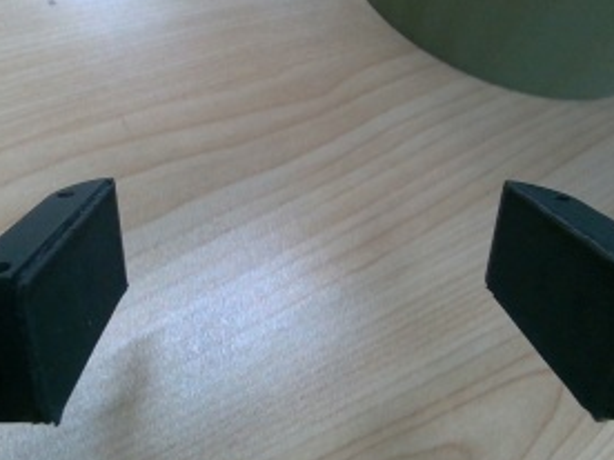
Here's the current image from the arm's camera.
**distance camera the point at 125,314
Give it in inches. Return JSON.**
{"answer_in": 5.1}

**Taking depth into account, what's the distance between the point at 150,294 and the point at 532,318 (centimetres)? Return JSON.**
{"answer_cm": 9.6}

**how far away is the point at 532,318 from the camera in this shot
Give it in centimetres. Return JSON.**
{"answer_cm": 9.6}

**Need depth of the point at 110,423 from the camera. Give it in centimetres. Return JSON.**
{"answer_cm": 11.5}

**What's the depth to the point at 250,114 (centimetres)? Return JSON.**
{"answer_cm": 17.5}

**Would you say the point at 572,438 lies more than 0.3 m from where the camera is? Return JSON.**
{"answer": false}

